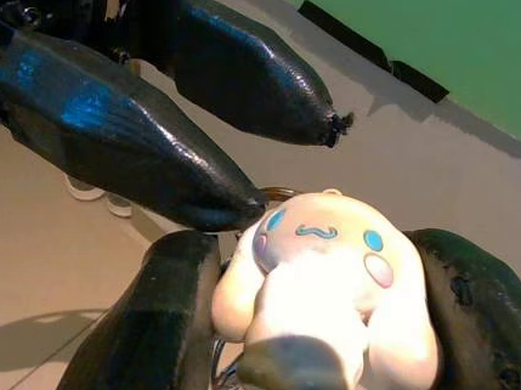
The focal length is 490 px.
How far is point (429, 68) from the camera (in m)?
0.428
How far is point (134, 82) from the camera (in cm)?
9.4
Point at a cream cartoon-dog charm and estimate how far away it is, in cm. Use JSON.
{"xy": [321, 286], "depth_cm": 7.8}
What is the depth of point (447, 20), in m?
0.395
